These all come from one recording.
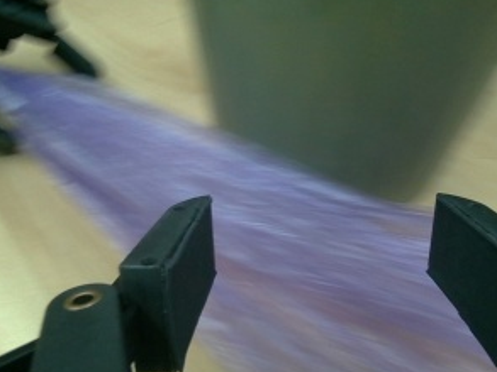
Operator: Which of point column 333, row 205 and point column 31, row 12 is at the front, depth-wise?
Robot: Point column 333, row 205
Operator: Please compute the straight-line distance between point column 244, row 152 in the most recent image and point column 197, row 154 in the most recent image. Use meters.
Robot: 0.035 m
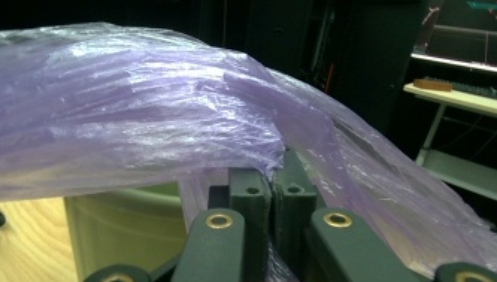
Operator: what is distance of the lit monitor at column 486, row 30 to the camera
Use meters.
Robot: 1.543 m
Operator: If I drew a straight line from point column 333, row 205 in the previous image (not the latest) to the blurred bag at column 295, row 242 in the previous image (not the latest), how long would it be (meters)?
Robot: 0.033 m
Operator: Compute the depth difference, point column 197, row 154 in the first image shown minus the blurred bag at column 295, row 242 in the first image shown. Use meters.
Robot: 0.052 m
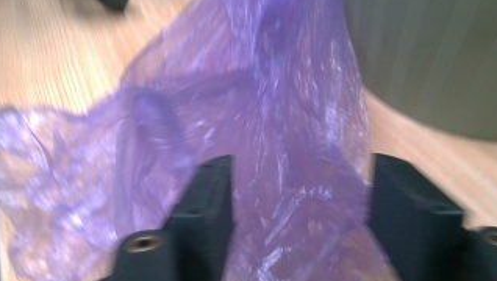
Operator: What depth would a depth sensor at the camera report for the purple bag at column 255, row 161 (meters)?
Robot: 0.162 m
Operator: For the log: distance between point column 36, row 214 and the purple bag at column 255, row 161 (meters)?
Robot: 0.096 m
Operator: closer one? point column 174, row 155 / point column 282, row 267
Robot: Point column 282, row 267
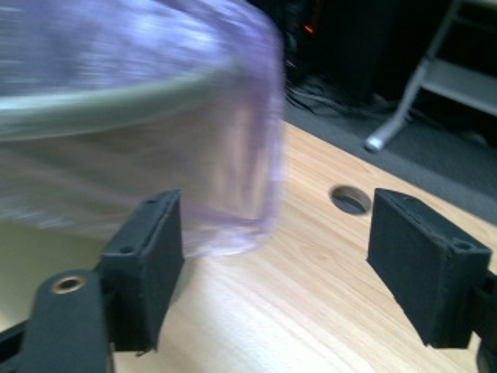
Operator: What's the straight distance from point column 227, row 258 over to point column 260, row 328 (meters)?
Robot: 0.068 m
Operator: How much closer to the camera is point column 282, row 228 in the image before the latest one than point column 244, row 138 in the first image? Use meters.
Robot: 0.096 m
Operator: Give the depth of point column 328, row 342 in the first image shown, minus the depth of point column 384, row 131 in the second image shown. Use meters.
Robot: -1.503 m
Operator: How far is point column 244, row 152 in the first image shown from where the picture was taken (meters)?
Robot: 0.237 m
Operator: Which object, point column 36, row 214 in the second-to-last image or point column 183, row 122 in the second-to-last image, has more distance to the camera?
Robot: Point column 183, row 122 in the second-to-last image
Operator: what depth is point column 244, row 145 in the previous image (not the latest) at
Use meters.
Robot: 0.169 m
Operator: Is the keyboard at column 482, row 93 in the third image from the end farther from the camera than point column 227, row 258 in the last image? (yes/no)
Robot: Yes
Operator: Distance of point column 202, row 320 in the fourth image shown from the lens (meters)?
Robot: 0.257 m
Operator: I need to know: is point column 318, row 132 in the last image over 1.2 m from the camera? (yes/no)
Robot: Yes
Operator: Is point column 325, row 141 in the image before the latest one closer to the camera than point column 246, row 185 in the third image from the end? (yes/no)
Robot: No
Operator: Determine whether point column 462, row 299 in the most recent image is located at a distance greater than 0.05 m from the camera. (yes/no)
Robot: Yes
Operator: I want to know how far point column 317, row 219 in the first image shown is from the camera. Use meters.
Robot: 0.211 m
